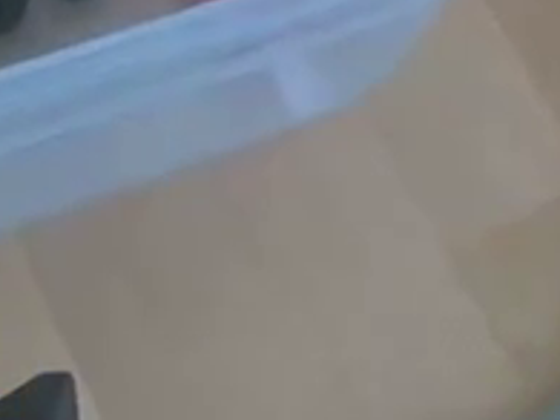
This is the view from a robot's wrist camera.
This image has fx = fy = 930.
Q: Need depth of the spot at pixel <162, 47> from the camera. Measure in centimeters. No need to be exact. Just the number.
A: 16
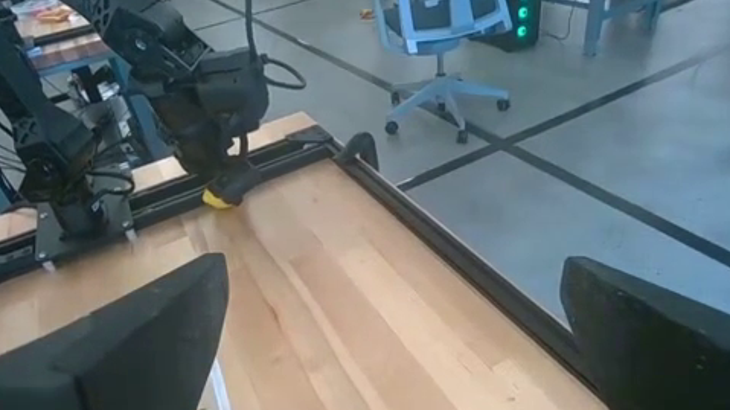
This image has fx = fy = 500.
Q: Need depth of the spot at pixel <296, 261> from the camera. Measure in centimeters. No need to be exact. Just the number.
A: 59
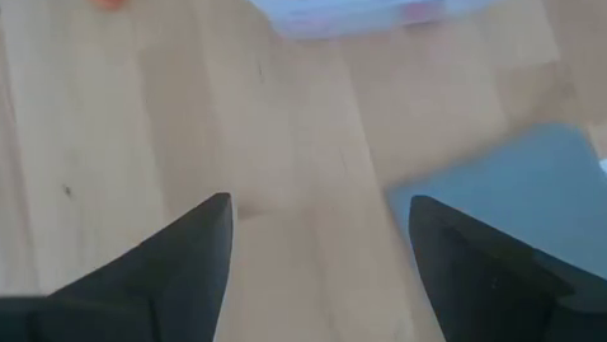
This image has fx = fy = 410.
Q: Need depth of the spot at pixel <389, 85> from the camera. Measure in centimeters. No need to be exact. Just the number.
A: 27
